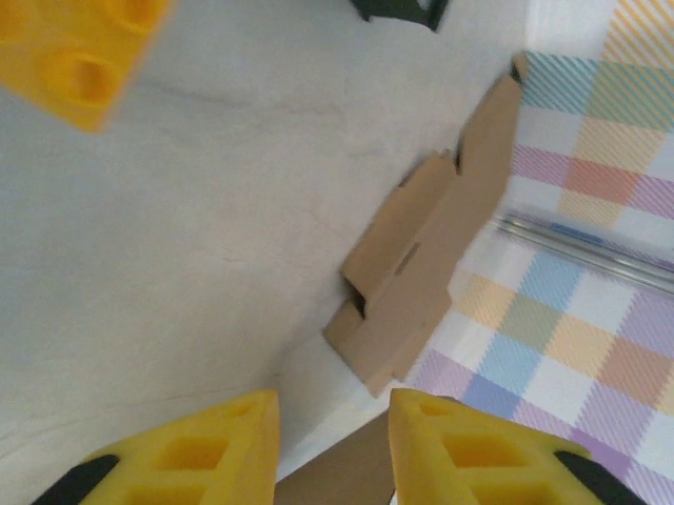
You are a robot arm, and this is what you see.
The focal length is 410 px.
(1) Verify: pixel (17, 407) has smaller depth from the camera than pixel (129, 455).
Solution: no
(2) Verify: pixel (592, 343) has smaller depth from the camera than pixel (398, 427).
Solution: no
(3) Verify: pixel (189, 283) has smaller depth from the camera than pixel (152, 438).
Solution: no
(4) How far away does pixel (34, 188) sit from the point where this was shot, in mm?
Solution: 125 mm
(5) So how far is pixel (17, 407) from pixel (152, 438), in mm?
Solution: 121 mm
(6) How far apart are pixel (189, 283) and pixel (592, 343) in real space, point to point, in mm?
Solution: 762 mm
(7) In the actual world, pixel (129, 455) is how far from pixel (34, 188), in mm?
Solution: 100 mm
